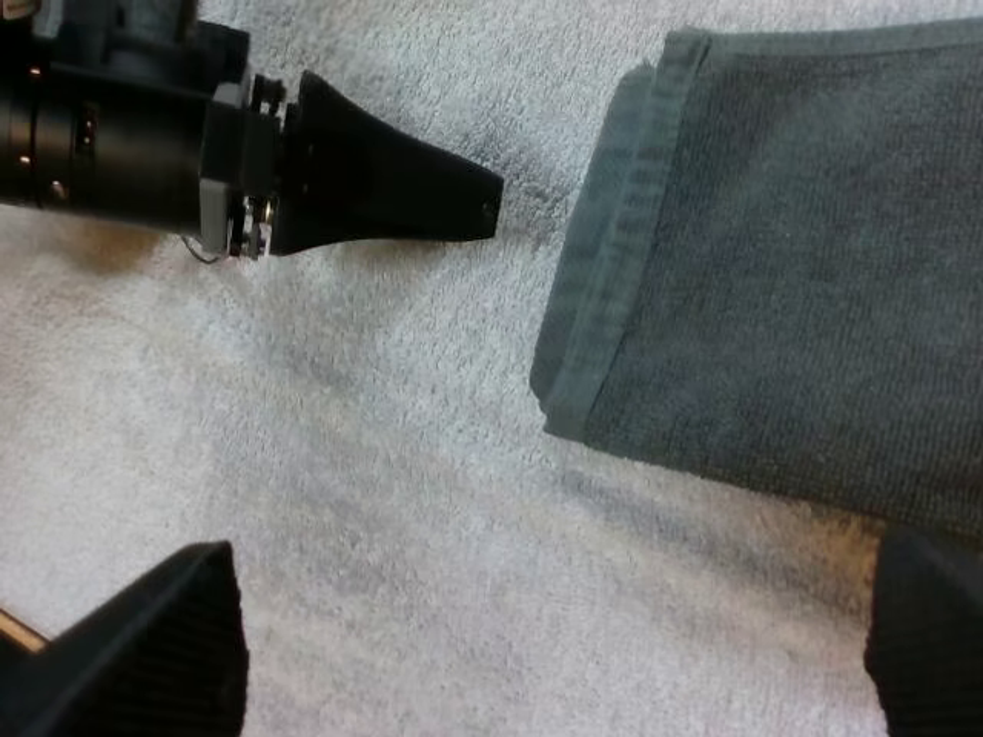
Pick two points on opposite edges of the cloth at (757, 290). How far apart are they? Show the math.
True size ≈ 16.0 cm
Edges: (757, 34), (757, 489)
Apparent size = 489 - 34 = 455 px
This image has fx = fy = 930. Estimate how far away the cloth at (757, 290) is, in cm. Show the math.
Distance from the camera = focal length * true size / apparent size = 930 * 16.0 / 455 = 32.7 cm
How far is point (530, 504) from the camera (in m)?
0.348
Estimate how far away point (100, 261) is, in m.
0.466
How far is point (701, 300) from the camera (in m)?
0.309
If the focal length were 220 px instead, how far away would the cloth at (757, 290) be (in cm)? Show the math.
Distance from the camera = focal length * true size / apparent size = 220 * 16.0 / 455 = 7.7 cm
